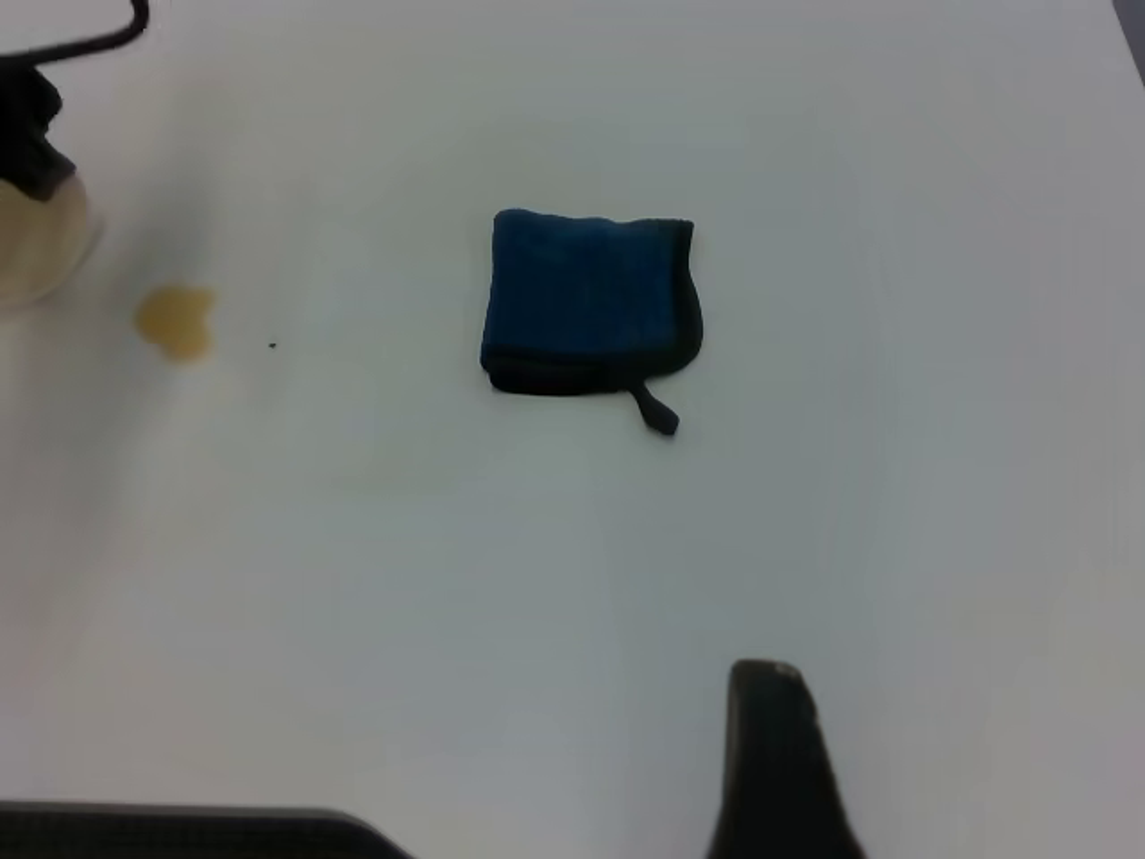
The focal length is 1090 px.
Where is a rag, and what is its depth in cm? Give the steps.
Position in the image: (591, 301)
Edge pixels: (488, 308), (701, 330)
Size in pixels = sqrt((701 - 488)**2 + (330 - 308)**2) = 214 px
Real size ~ 11.5 cm
Depth = focal length * real size / size in pixels = 1090 * 11.5 / 214 = 58.6 cm
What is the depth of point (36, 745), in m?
0.476
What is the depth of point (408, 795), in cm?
46.2
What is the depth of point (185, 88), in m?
0.701
